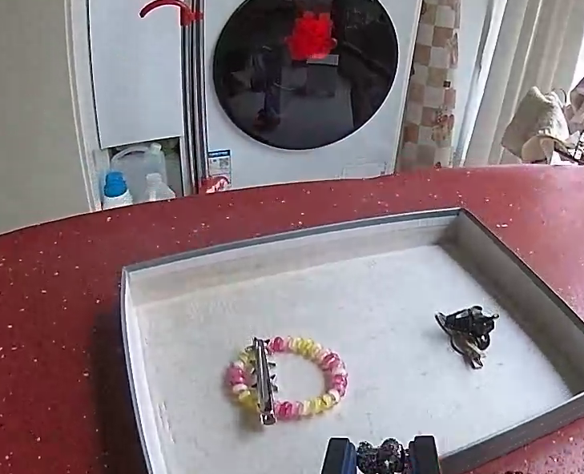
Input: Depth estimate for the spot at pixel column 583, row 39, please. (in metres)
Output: 1.008 m.
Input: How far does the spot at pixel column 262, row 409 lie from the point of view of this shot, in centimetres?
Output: 26.8 cm.
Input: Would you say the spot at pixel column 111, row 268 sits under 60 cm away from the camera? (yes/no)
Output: Yes.
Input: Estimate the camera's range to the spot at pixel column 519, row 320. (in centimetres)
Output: 34.4 cm.
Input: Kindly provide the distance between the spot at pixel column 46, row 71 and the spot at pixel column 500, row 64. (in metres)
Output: 1.131 m.
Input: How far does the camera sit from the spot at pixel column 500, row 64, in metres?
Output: 1.253 m.
